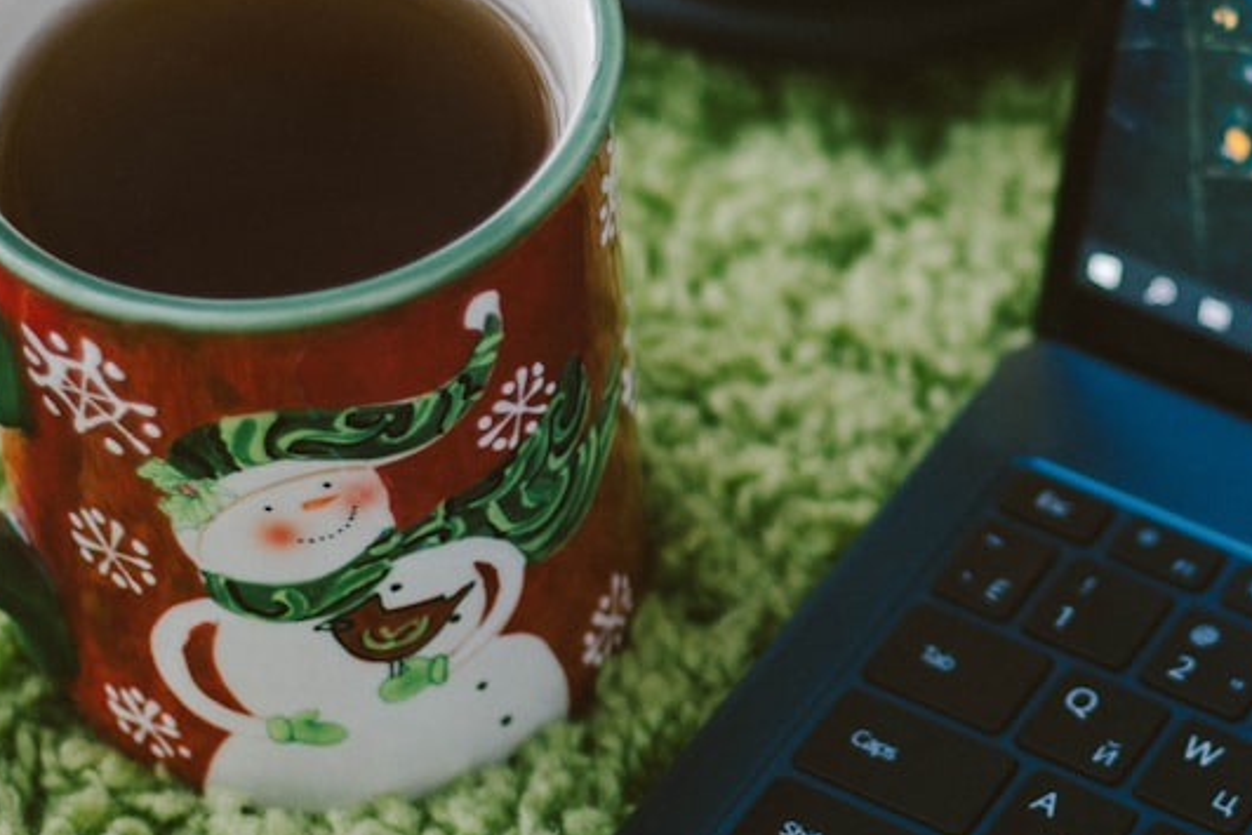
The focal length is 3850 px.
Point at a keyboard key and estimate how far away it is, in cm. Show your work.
Pixel: (907, 763)
Opposite edges: (813, 730), (996, 793)
Size in the image = sqrt((996 - 813)**2 + (793 - 730)**2) = 194 px
Real size ~ 2.7 cm
Distance = focal length * real size / size in the image = 3850 * 2.7 / 194 = 53.6 cm
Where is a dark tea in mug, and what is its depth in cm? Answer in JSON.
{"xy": [267, 121], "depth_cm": 54.3}
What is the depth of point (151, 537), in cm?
51.0
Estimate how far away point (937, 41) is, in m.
0.652
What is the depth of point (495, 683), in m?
0.547
